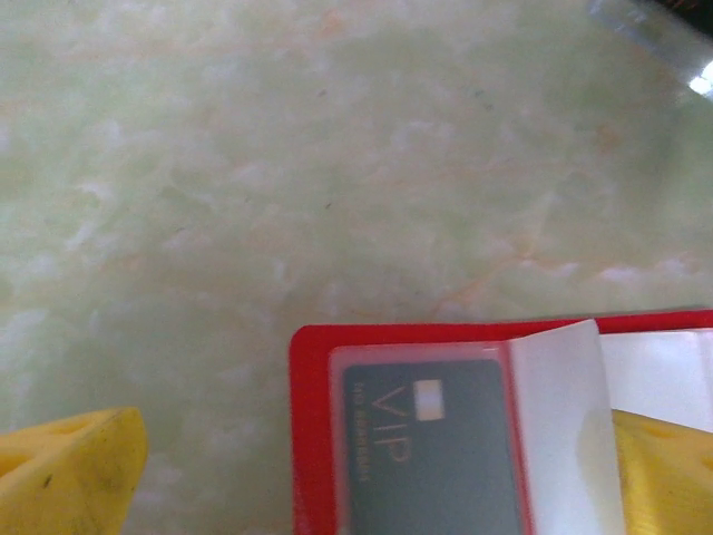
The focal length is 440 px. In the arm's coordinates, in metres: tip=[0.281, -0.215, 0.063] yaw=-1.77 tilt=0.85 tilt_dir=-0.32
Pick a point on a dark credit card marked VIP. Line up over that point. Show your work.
Dark credit card marked VIP: at (440, 446)
Going straight down, the gripper lands at: (348, 407)
Error right in the picture ~ 0.026 m
Error up in the picture ~ -0.010 m
Picture right, in the arm's axes = (cos(yaw), sin(yaw)) = (cos(-1.77), sin(-1.77)) = (-0.198, -0.980)
Picture up, in the arm's axes = (-sin(yaw), cos(yaw)) = (0.980, -0.198)
Move = error right * picture right + error up * picture up = 0.026 * (-0.198, -0.980) + (-0.010) * (0.980, -0.198) = (-0.015, -0.024) m
Target = tip + move = (0.281, -0.215) + (-0.015, -0.024) = (0.266, -0.239) m
Length of the move = sqrt((-0.015)**2 + (-0.024)**2) = 0.028 m
Lined up to begin with (within 0.02 m)? 0.028 >= 0.02, so no
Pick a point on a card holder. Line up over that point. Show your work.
Card holder: at (312, 425)
Going straight down, the gripper lands at: (348, 407)
Error right in the picture ~ -0.009 m
Error up in the picture ~ -0.005 m
Picture right, in the arm's axes = (cos(yaw), sin(yaw)) = (cos(-1.77), sin(-1.77)) = (-0.198, -0.980)
Picture up, in the arm's axes = (-sin(yaw), cos(yaw)) = (0.980, -0.198)
Move = error right * picture right + error up * picture up = -0.009 * (-0.198, -0.980) + (-0.005) * (0.980, -0.198) = (-0.003, 0.010) m
Target = tip + move = (0.281, -0.215) + (-0.003, 0.010) = (0.278, -0.205) m
Length of the move = sqrt((-0.003)**2 + 0.010**2) = 0.010 m
Lined up to begin with (within 0.02 m)? 0.010 < 0.02, so yes
